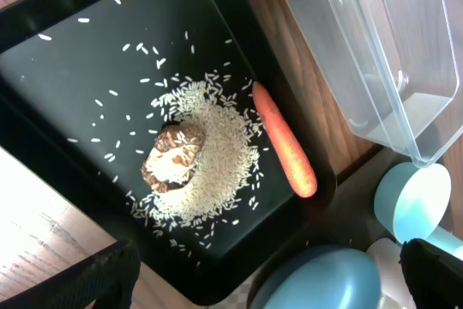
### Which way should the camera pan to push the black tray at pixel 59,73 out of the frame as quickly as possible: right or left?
right

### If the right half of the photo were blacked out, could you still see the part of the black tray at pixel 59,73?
yes

